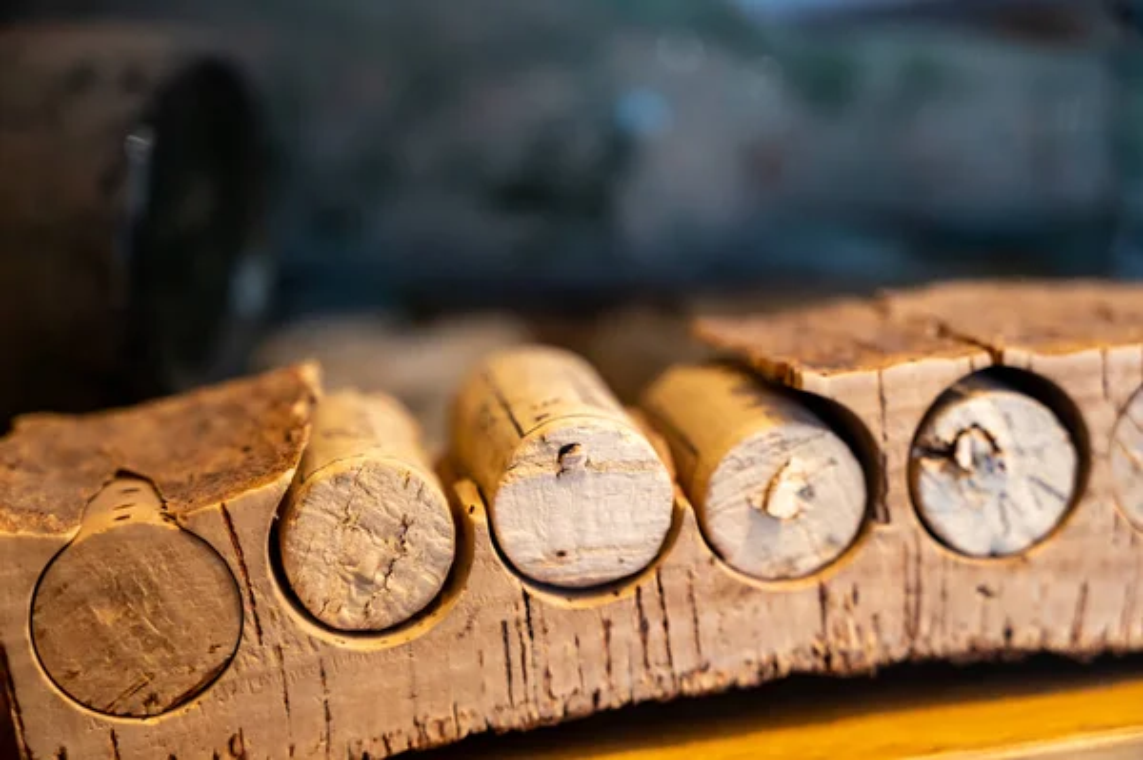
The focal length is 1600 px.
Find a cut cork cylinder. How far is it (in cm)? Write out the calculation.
Pixel: (561, 469)
Endpoints: (488, 359), (629, 574)
Span in pixels = sqrt((629 - 488)**2 + (574 - 359)**2) = 257 px
Physical span ~ 3.5 cm
Distance from the camera = focal length * physical span / span in pixels = 1600 * 3.5 / 257 = 21.8 cm
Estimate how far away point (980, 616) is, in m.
0.232
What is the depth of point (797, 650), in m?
0.229
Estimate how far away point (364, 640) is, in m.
0.217
